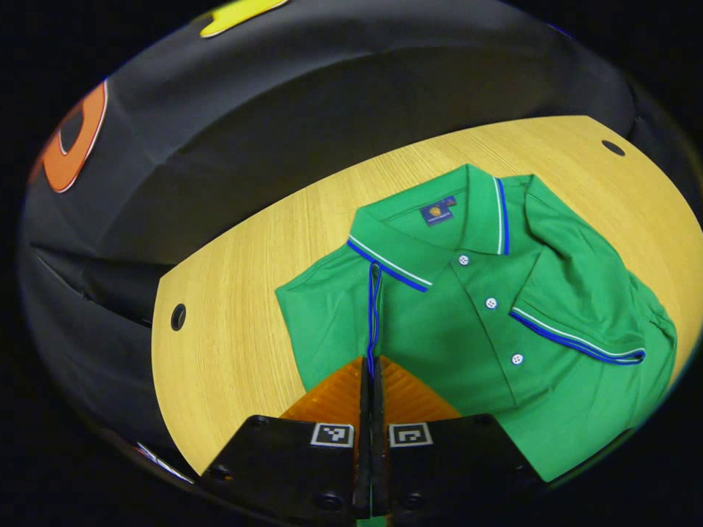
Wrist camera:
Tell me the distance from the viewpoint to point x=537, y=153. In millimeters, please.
Around 220 mm.
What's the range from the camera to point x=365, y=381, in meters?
Somewhere near 0.113 m.
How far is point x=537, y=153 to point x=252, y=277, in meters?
My estimate is 0.447 m.
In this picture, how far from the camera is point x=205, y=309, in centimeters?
Close to 30.2 cm.
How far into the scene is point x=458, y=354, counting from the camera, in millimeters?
150 mm or so.
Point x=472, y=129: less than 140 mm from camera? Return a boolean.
False
